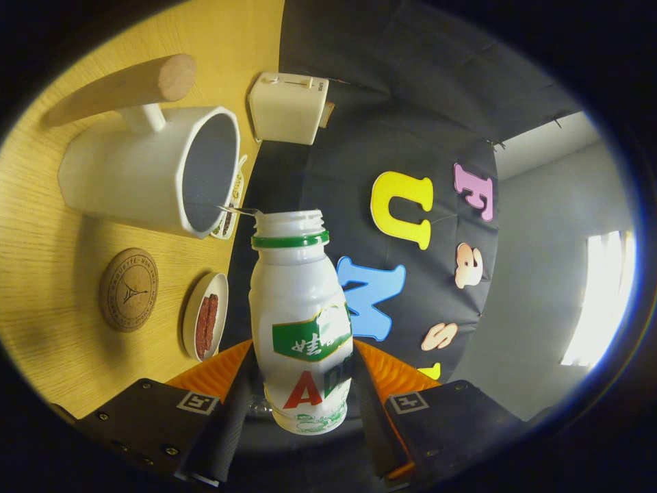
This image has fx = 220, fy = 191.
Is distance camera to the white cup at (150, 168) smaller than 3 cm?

Nope

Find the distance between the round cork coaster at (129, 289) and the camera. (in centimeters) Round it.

14 cm

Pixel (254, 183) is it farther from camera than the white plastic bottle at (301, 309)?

Yep

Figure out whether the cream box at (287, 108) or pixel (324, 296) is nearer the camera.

Pixel (324, 296)

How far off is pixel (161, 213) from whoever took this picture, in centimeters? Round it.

9 cm

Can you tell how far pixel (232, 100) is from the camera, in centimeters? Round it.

28 cm

